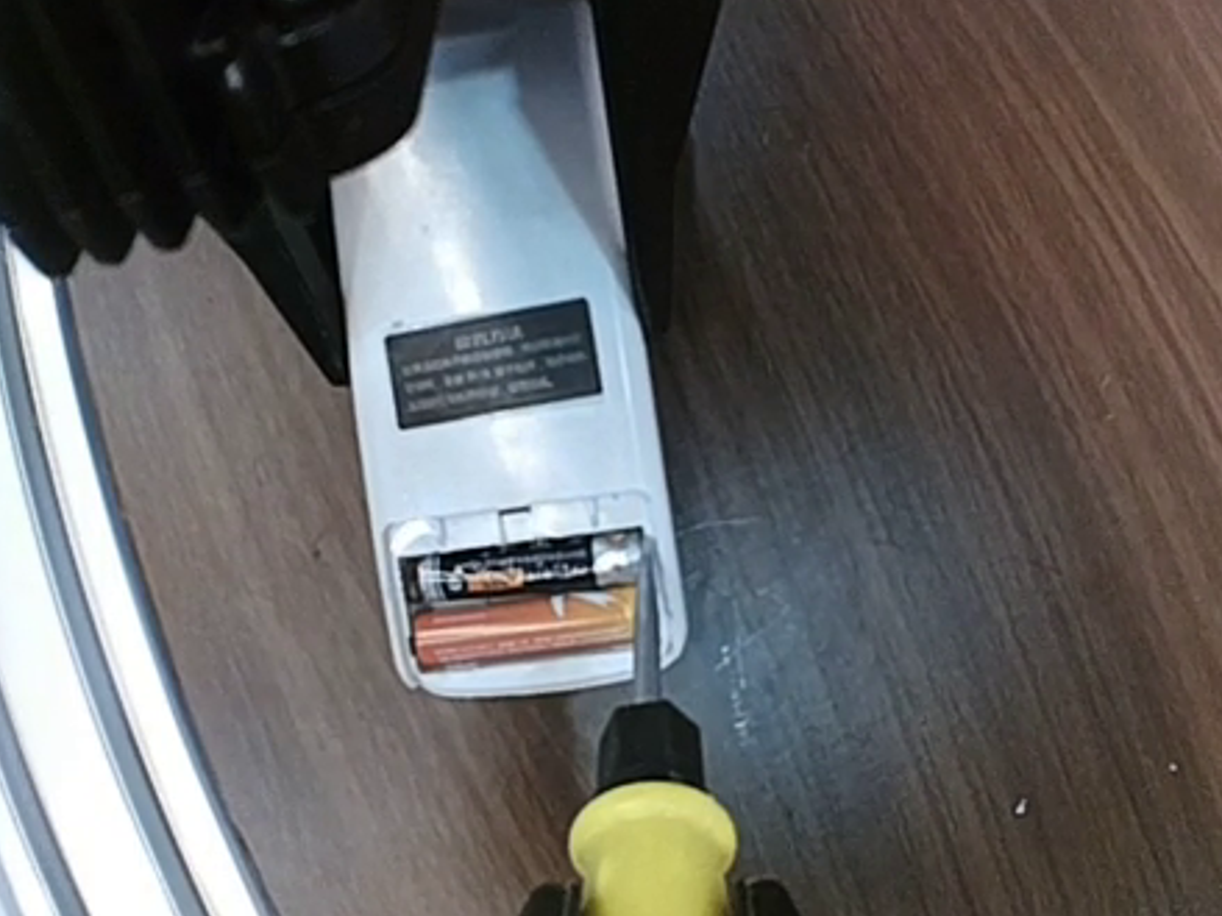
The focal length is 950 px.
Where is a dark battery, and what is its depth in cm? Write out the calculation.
Location: (588, 563)
Edges: (403, 585), (638, 556)
Span in pixels = √((638 - 403)² + (585 - 556)²) = 237 px
Actual span ≈ 4.2 cm
Distance = focal length × actual span / span in pixels = 950 × 4.2 / 237 = 16.8 cm
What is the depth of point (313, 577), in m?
0.178
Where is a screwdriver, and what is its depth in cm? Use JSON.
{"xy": [649, 845], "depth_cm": 9.1}
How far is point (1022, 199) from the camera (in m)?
0.209
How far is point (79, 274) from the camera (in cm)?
18.5
